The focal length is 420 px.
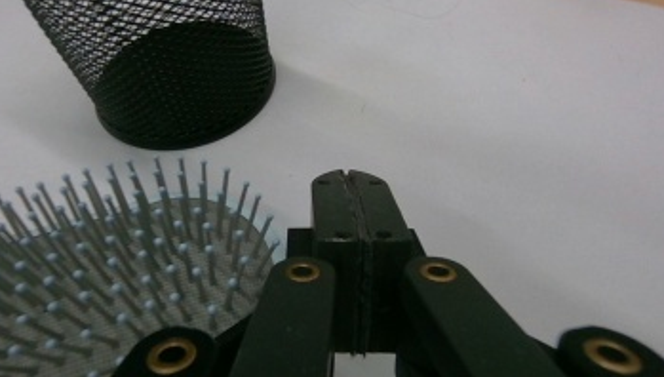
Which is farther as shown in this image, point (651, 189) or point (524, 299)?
point (651, 189)

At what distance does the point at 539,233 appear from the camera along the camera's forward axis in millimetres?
140

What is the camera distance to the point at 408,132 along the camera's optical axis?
16.9 cm

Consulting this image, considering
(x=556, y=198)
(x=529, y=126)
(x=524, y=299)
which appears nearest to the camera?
(x=524, y=299)

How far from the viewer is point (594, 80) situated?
184 mm

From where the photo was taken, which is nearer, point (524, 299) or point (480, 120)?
point (524, 299)

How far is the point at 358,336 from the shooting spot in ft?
0.255

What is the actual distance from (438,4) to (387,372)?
0.188m

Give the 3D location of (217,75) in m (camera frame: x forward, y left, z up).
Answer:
(0.149, 0.042, 0.042)

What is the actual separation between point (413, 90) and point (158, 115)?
10.7 centimetres

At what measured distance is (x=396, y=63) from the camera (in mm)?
194

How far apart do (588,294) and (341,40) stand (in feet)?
0.492

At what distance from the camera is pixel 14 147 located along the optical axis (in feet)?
0.551

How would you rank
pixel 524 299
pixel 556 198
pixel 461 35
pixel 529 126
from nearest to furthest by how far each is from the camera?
1. pixel 524 299
2. pixel 556 198
3. pixel 529 126
4. pixel 461 35

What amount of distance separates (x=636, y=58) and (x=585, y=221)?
102 millimetres

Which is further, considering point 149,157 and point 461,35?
point 461,35

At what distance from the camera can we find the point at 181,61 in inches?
5.36

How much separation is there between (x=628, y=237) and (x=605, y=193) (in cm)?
1.8

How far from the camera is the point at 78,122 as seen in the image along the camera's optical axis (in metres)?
0.176

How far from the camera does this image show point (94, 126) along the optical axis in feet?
0.573

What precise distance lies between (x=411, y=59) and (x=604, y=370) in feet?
0.545

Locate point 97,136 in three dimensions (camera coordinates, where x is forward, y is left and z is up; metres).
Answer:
(0.171, 0.100, 0.022)

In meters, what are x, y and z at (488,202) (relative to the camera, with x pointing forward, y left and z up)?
(0.148, -0.054, -0.005)
